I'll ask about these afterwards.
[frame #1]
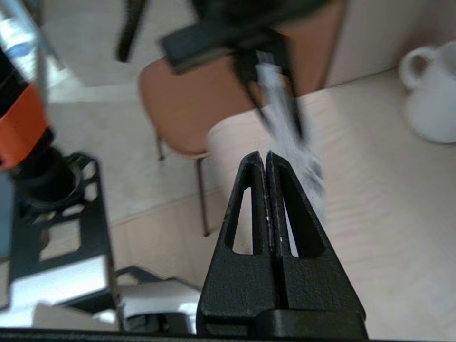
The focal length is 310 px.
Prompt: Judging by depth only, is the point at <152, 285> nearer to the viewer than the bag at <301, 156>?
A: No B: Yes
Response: A

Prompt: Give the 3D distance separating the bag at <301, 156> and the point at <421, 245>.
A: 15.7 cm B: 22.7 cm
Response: B

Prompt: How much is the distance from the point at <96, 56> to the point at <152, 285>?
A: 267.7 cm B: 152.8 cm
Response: B

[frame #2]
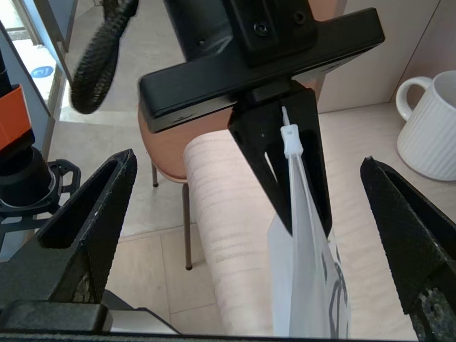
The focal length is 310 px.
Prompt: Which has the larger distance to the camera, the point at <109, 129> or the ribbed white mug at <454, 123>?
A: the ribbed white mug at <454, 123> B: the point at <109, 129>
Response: B

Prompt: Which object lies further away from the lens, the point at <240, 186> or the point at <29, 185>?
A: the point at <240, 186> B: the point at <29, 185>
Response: B

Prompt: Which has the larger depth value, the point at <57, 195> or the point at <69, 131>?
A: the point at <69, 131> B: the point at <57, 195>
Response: A

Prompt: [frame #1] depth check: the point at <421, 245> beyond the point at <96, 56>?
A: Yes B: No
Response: B

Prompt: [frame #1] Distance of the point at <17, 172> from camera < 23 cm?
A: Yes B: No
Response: B

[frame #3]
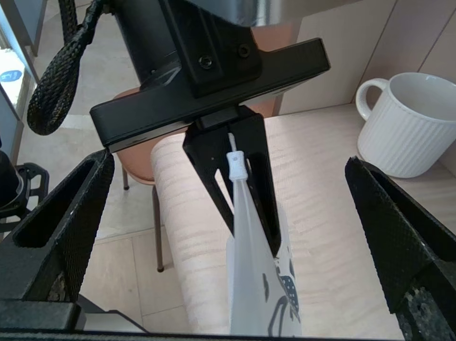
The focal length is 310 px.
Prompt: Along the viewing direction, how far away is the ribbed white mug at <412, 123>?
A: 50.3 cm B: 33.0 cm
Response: B

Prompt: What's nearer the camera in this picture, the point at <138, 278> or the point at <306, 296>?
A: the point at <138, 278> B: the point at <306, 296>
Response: B

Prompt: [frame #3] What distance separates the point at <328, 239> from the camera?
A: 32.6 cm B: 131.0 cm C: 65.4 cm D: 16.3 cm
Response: A

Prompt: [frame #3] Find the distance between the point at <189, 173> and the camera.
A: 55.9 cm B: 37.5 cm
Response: B

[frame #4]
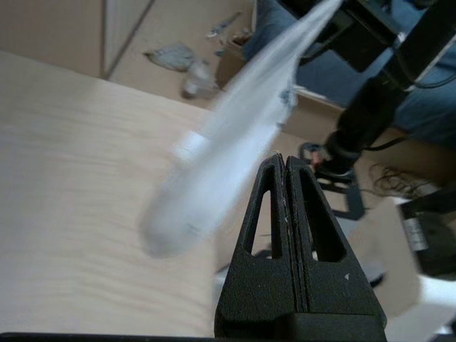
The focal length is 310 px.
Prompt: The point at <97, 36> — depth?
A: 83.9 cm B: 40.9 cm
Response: B

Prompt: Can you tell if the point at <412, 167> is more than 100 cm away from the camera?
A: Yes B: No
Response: A

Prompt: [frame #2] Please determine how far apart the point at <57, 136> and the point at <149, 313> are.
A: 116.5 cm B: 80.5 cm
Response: A

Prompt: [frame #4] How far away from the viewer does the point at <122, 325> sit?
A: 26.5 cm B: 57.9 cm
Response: A

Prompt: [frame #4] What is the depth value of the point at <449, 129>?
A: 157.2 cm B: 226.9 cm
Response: A

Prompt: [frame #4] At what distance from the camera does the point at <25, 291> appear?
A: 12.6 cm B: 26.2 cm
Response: B

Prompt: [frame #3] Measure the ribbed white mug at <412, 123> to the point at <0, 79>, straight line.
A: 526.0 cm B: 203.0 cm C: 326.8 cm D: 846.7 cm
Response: B

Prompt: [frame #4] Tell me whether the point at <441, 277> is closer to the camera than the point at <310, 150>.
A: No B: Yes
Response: B

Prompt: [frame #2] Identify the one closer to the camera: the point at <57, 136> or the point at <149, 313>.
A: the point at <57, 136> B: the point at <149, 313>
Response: B

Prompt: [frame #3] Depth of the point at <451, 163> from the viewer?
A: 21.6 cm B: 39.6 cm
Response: B

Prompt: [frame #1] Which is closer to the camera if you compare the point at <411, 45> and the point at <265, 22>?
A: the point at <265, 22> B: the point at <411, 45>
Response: A

